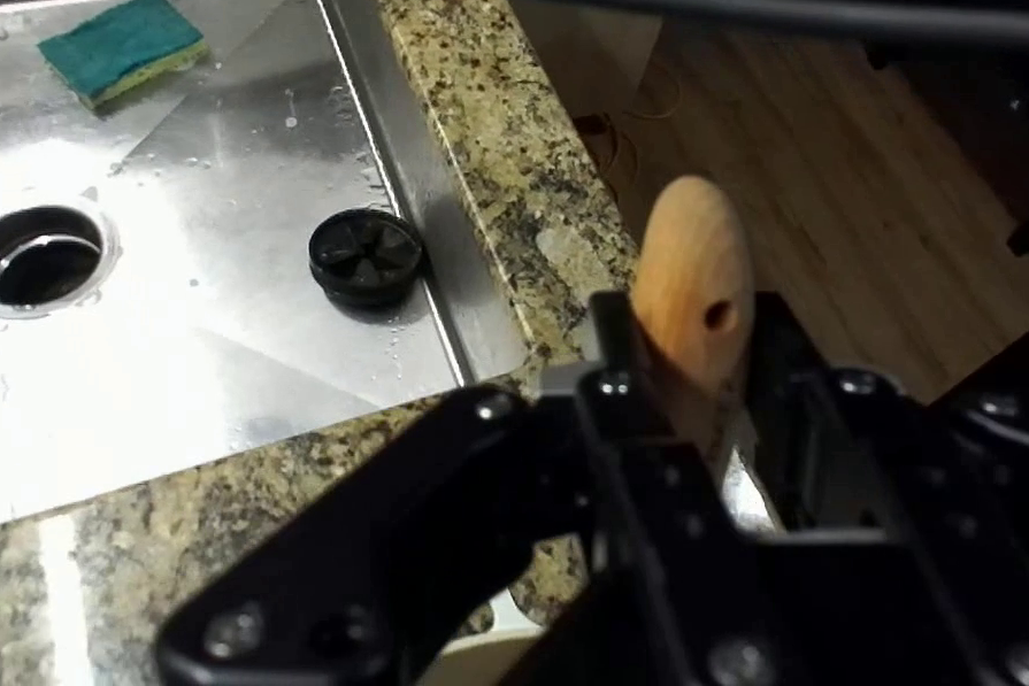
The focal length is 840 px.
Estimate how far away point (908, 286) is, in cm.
164.2
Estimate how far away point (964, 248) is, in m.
1.714
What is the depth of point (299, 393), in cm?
60.3
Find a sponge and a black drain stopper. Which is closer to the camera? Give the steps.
Sponge: at (121, 41), depth ≈ 71.1 cm
Black drain stopper: at (367, 256), depth ≈ 63.9 cm
Depths: 63.9 < 71.1
Closer: black drain stopper
